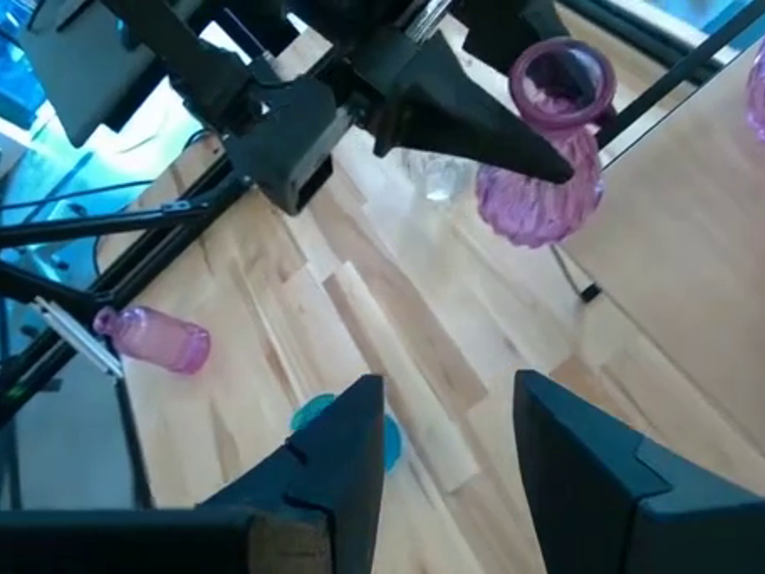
Estimate the position of the round ribbed pink vase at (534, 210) with respect to the gripper's fingertips: three numbers x, y, z in centimeters, camera axes x right, y down, z forward.
[5.2, -6.0, 14.2]

